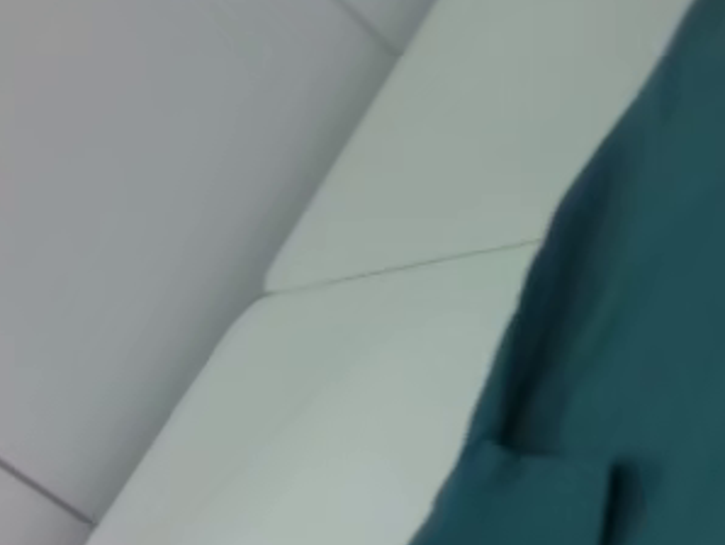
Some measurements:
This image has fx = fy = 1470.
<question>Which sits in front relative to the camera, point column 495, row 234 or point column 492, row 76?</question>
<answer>Point column 495, row 234</answer>
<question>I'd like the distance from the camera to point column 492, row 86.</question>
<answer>About 863 mm</answer>
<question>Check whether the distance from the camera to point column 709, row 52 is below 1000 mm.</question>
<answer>Yes</answer>
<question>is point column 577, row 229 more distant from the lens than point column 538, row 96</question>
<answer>No</answer>
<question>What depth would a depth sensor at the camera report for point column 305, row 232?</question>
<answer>About 953 mm</answer>
